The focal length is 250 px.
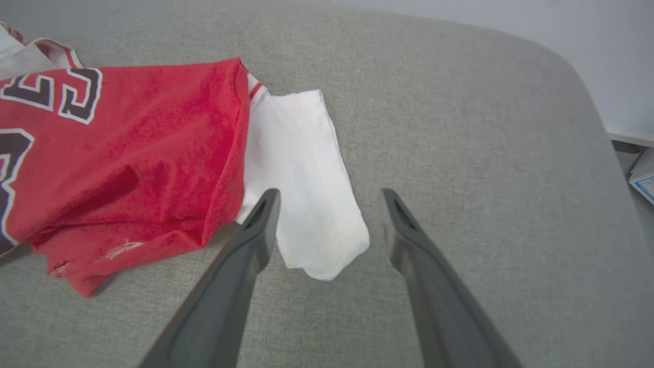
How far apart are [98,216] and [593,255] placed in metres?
0.325

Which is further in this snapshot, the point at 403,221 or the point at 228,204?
the point at 228,204

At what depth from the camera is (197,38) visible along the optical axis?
0.767ft

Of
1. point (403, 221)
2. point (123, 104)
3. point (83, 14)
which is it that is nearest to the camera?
point (403, 221)

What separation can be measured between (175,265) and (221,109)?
3.95 inches

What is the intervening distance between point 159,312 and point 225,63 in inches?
6.52

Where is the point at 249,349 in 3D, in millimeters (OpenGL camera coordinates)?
(-43, -93, -137)

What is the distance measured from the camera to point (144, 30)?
0.777ft

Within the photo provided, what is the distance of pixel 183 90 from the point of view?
161 millimetres

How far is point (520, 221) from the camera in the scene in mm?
178

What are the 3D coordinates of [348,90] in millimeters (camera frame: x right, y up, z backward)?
(19, 78, -214)

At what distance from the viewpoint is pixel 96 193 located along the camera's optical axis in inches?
5.04

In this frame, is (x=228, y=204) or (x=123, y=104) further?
(x=123, y=104)

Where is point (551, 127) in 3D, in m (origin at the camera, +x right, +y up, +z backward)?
(0.205, 0.050, -0.219)

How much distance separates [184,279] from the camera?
0.147 m

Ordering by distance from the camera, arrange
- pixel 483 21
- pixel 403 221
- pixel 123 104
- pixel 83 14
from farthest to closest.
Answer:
pixel 483 21 > pixel 83 14 > pixel 123 104 > pixel 403 221

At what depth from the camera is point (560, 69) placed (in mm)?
262

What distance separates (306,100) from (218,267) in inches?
6.06

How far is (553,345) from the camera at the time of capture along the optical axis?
0.147 m

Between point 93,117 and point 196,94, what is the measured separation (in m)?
0.064

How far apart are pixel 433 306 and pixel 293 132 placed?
14.8 cm

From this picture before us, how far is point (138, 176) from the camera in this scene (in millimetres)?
133

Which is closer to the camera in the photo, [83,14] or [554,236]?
[554,236]
